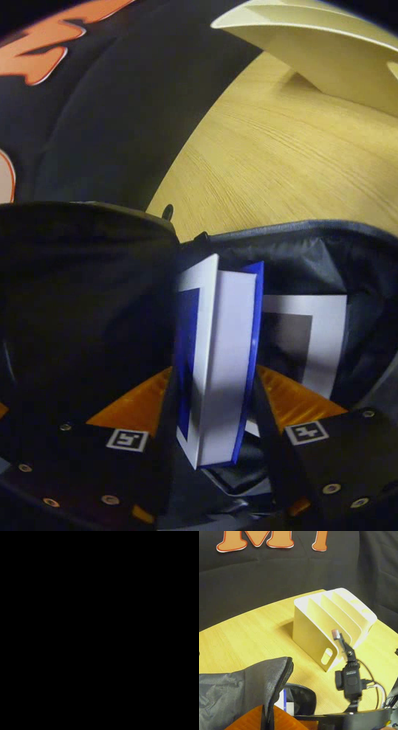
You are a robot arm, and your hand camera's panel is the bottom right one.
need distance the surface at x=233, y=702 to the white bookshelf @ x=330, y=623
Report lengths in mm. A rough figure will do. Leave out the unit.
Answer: 450
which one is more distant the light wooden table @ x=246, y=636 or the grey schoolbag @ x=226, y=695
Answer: light wooden table
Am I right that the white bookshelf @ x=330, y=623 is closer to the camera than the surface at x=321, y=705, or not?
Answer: No
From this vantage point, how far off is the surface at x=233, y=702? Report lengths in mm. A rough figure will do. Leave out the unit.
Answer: 295
